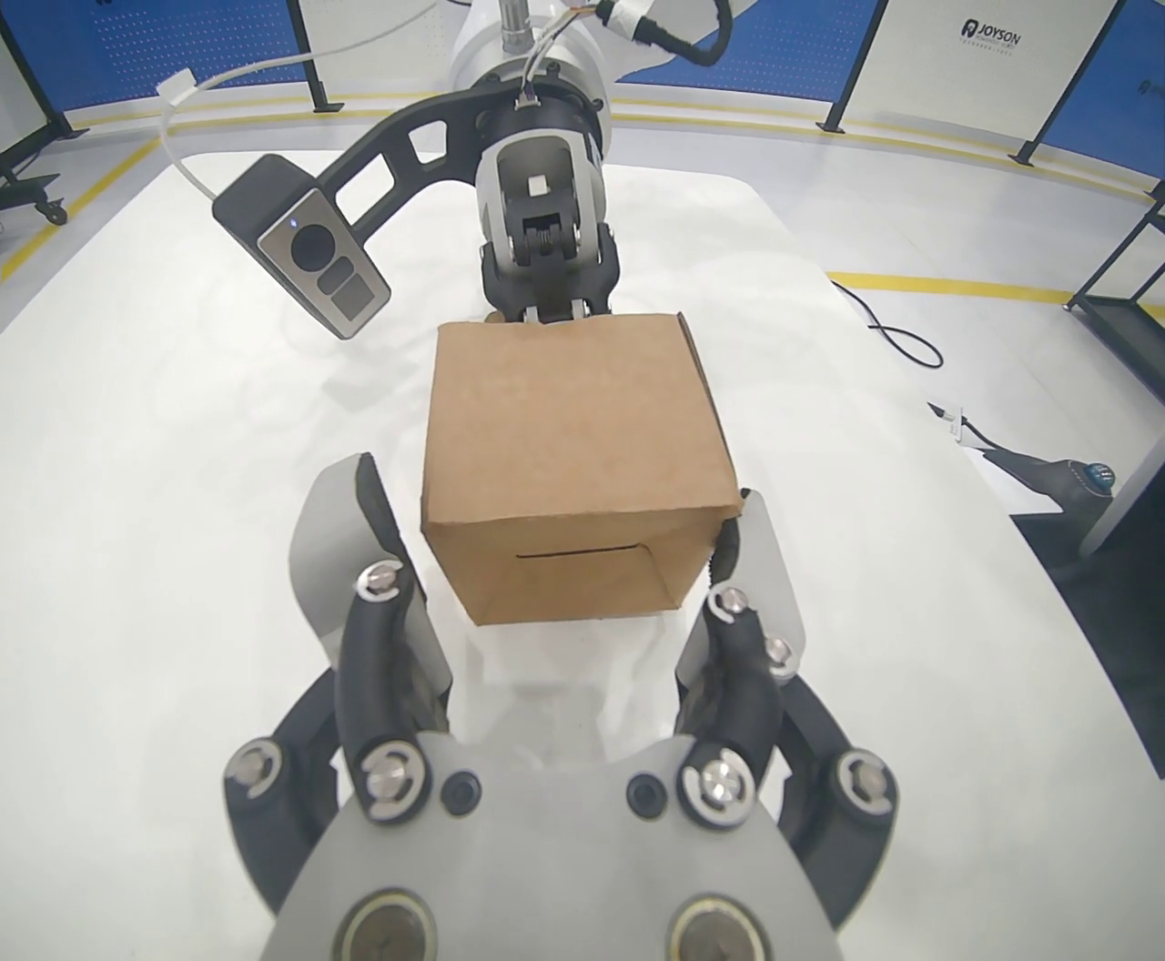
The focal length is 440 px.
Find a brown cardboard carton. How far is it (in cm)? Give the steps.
Position in the image: (580, 479)
Opposite edges: (425, 476), (730, 461)
Size in the image = sqrt((730 - 425)^2 + (476 - 461)^2) = 305 px
Real size: about 7.6 cm
Distance from the camera = focal length * real size / size in the image = 440 * 7.6 / 305 = 11.0 cm
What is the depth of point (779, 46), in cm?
219.3
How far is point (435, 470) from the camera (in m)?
0.107
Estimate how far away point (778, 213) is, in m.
1.773
